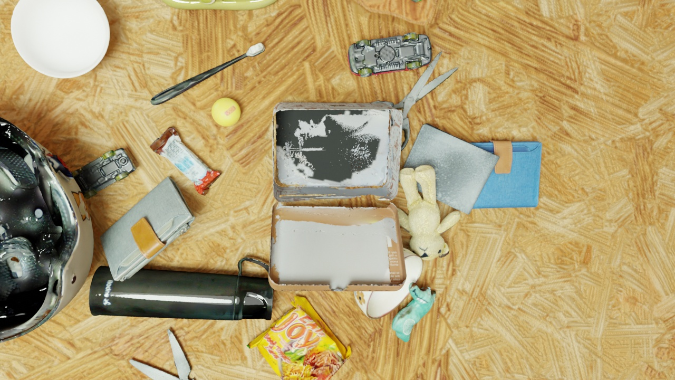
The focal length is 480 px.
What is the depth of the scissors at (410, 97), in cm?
72.7
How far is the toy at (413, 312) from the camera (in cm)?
73.6
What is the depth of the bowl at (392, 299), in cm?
70.8
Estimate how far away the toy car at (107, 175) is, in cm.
67.4
